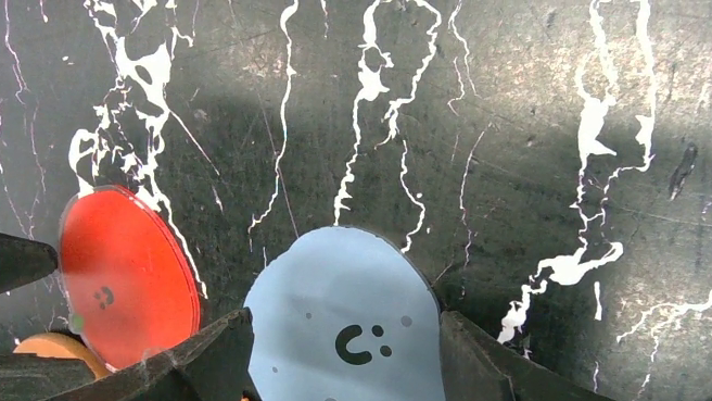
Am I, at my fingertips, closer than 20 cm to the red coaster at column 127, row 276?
Yes
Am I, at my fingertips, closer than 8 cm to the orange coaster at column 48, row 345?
No
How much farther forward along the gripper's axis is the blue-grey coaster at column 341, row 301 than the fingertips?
Around 1.4 cm
